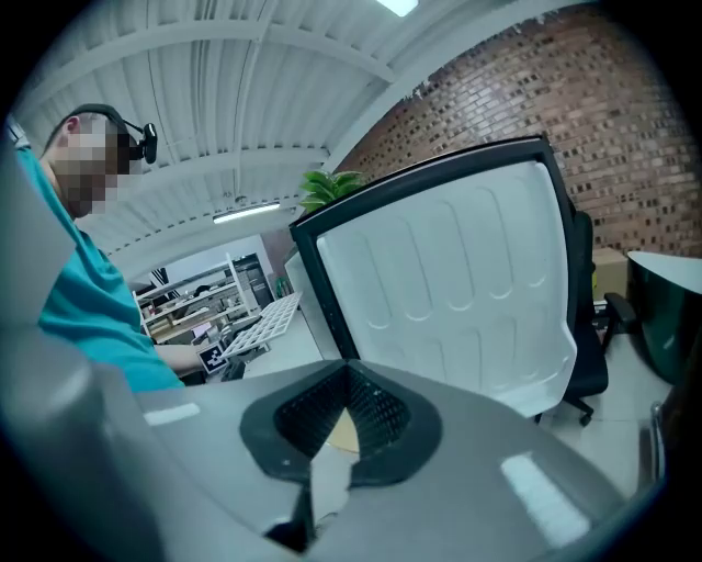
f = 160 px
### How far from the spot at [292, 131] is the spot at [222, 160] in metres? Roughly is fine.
0.9m

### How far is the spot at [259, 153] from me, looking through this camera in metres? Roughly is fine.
1.6m

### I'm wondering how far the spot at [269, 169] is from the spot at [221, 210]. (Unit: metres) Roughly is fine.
1.2m

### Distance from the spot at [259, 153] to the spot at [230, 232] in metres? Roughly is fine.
1.9m

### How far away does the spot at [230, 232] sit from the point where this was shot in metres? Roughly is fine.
2.9m

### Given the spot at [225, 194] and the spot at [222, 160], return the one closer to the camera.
The spot at [222, 160]

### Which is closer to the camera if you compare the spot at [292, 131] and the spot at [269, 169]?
The spot at [292, 131]

